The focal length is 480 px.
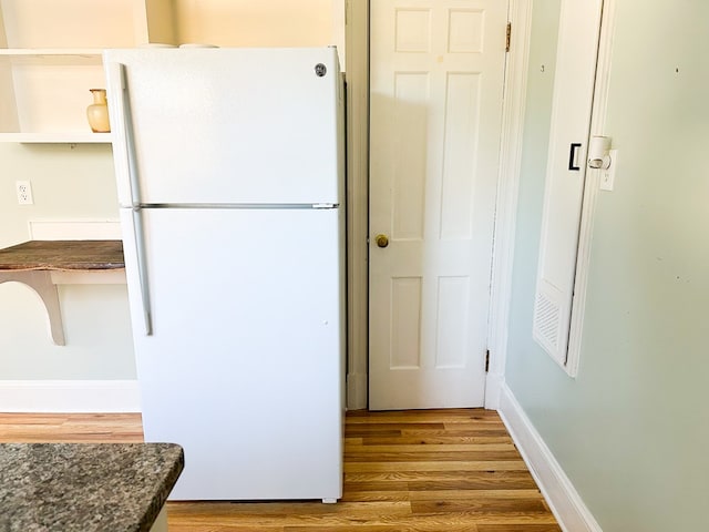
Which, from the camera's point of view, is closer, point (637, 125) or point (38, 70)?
point (637, 125)

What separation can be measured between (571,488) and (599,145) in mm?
1205

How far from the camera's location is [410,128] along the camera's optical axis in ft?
7.39

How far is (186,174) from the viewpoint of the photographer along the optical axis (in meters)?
1.63

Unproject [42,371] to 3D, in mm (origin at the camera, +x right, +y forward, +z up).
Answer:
(-1650, 2549, -560)

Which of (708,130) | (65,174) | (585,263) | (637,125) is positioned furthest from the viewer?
(65,174)

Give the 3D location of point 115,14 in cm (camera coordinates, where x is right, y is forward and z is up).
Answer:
(-110, 221, 115)

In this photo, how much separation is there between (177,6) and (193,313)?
1.52 m

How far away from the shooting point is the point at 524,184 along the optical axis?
2.19 meters

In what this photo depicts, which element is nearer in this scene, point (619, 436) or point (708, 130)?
point (708, 130)

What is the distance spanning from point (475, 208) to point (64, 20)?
2.11 meters

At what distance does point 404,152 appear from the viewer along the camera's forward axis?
2.28 metres

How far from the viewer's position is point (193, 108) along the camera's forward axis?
159 cm

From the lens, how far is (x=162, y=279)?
5.64ft

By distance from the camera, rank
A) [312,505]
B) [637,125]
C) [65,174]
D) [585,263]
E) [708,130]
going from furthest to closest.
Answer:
1. [65,174]
2. [312,505]
3. [585,263]
4. [637,125]
5. [708,130]

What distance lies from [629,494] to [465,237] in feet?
4.26

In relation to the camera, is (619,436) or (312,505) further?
(312,505)

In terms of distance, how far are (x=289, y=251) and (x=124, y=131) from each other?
67cm

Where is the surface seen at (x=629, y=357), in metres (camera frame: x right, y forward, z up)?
(0.79, 1.38, -0.26)

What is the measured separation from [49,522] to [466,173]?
2.09 m

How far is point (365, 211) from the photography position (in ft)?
7.73

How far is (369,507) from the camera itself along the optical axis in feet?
6.26

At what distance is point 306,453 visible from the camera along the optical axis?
6.10 ft
